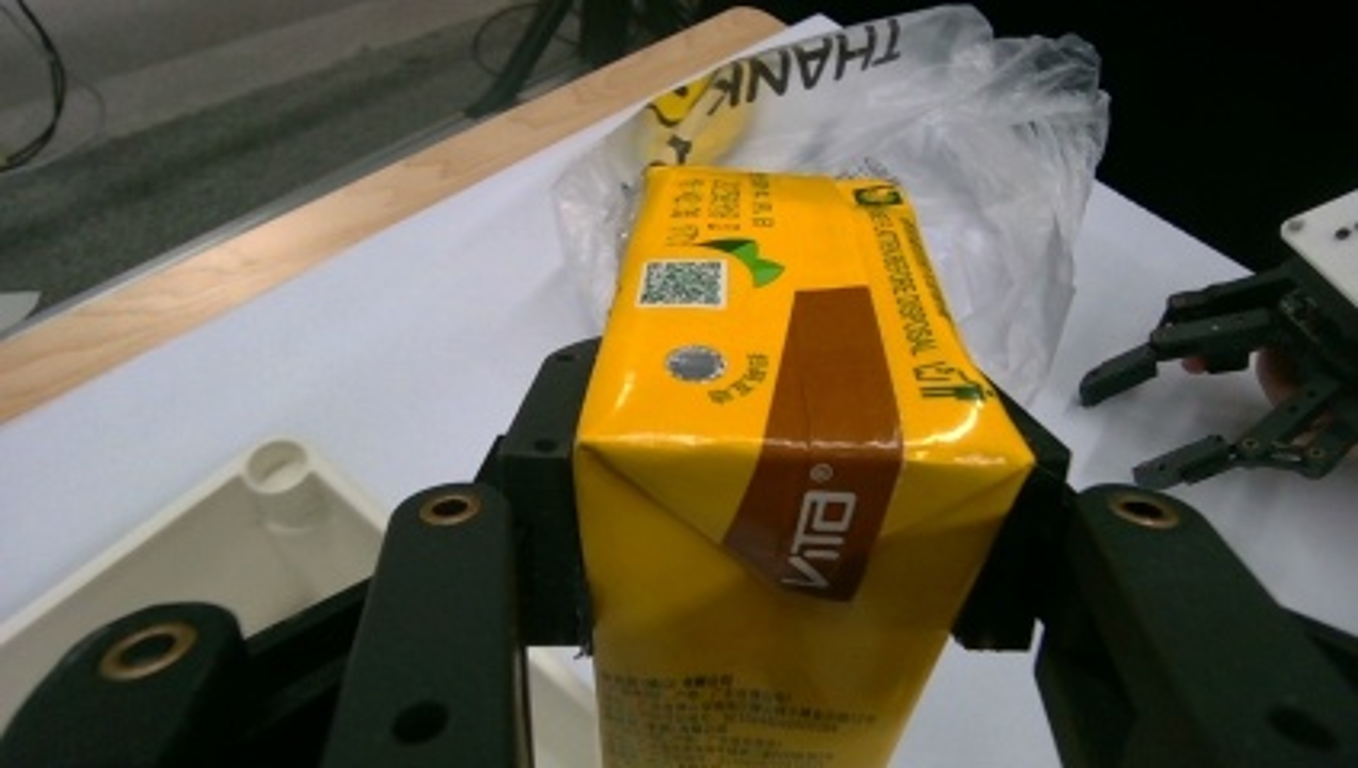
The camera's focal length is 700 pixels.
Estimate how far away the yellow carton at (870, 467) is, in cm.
6.8
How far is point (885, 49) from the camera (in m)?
0.39
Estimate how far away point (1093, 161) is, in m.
0.42
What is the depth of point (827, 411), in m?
0.07
